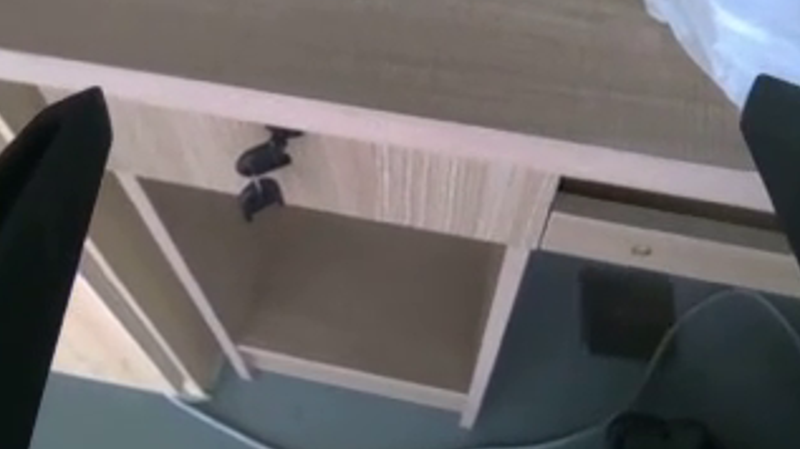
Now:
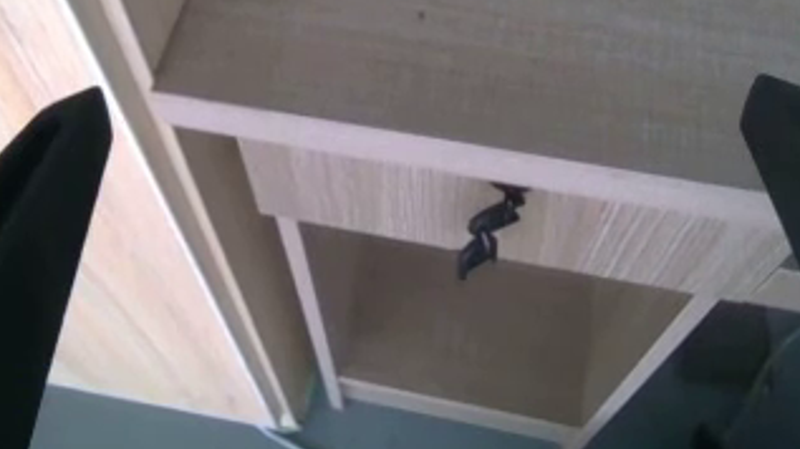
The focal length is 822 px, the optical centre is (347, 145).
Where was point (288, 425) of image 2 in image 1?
[194, 393]
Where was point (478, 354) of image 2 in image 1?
[374, 323]
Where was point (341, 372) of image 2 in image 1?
[239, 340]
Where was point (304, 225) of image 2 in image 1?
[141, 180]
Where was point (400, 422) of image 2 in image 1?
[307, 392]
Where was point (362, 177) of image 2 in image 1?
[157, 125]
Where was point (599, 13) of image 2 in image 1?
out of view
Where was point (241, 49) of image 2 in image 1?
out of view
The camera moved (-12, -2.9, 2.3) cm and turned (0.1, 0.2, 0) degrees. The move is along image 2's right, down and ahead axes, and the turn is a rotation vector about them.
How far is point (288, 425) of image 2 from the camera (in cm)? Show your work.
Same point in image 1: (194, 393)
Lens distortion: small
Without the rotation = (194, 393) rotated by (-0.1, -0.2, 0) degrees = (191, 395)
Parallax in x = 191 − 288 = -97 px
Pixels from centre = 191 − 347 = -156 px
Depth = (focal length × move right − pixels from centre × move ahead) ÷ parallax = (822 × (-12) − (-156) × 2.3) ÷ (-97) = (-9864 − (-358.8)) ÷ (-97) = -9505.2 ÷ (-97) = 98.0 cm
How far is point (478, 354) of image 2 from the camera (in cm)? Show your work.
Same point in image 1: (374, 323)
Lens distortion: small
Without the rotation = (374, 323) rotated by (-0.1, -0.2, 0) degrees = (371, 324)
Parallax in x = 371 − 478 = -107 px
Pixels from centre = 371 − 347 = 24 px
Depth = (focal length × move right − pixels from centre × move ahead) ÷ parallax = (822 × (-12) − 24 × 2.3) ÷ (-107) = (-9864 − 55.2) ÷ (-107) = -9919.2 ÷ (-107) = 92.7 cm
